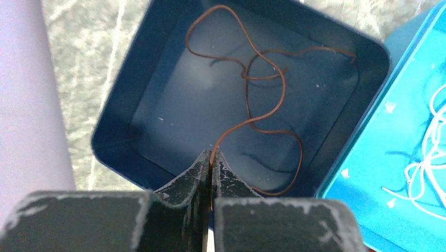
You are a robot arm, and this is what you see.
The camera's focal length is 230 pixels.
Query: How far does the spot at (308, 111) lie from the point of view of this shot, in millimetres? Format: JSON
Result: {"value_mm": 216}
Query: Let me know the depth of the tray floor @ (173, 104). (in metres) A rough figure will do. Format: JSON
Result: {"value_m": 0.24}
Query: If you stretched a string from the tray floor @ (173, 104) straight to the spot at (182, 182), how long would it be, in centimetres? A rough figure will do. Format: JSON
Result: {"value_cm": 16}
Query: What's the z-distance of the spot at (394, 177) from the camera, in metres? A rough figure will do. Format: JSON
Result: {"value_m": 0.21}
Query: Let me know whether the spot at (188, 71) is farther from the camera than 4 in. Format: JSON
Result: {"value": true}
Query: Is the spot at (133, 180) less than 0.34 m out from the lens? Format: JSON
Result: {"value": true}
